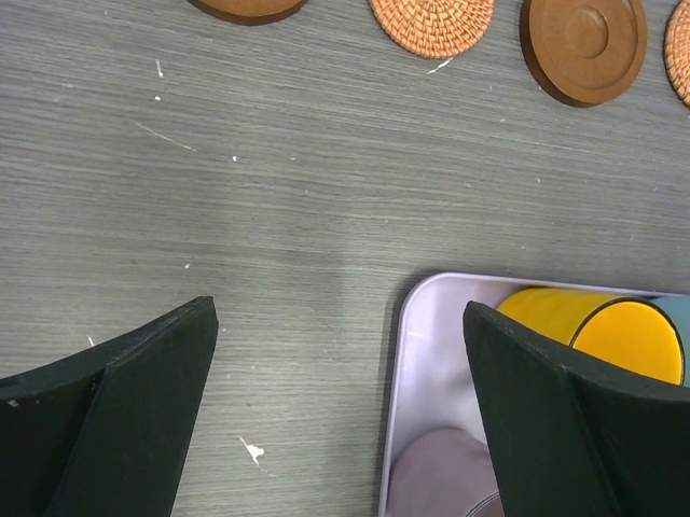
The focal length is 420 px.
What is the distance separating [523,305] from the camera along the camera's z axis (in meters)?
0.283

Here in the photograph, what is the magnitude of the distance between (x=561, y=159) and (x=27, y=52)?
35.8 centimetres

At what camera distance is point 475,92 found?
11.95 inches

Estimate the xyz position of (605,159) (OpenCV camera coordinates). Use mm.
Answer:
(209, -81, 336)

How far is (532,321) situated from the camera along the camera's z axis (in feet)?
0.861

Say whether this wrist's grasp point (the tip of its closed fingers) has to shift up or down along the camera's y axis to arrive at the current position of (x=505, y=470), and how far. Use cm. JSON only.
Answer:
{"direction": "down", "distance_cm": 3.9}

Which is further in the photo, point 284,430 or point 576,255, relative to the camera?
point 576,255

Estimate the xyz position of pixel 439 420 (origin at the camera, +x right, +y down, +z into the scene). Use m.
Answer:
(0.067, 0.115, 0.302)

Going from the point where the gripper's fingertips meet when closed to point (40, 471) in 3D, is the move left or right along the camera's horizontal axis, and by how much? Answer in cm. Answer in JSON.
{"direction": "left", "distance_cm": 4.5}

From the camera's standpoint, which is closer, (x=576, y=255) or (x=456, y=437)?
(x=456, y=437)

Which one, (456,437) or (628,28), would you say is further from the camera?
(628,28)

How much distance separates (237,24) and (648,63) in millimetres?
328

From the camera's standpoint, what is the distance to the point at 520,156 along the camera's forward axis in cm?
31.5

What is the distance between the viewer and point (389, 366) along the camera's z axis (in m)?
0.294

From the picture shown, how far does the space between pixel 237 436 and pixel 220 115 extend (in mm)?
202

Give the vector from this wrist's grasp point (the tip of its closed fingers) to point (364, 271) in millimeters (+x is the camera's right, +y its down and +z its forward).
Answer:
(15, -9, 137)

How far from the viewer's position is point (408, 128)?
0.955 ft

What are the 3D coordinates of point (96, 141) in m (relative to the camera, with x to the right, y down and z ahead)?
(-0.144, -0.069, 0.241)

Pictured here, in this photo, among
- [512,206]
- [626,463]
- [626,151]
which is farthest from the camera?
[626,151]

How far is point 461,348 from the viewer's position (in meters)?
0.304

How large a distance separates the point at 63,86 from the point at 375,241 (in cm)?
20.6

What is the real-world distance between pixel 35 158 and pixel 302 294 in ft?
0.561

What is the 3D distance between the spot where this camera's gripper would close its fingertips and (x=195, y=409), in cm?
5.6

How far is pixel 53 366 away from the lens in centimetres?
8.6

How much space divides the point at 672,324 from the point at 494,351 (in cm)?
19.4

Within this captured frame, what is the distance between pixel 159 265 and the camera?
25.2 centimetres

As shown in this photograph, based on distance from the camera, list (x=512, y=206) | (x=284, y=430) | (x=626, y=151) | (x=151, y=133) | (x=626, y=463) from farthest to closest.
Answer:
(x=626, y=151) → (x=512, y=206) → (x=284, y=430) → (x=151, y=133) → (x=626, y=463)
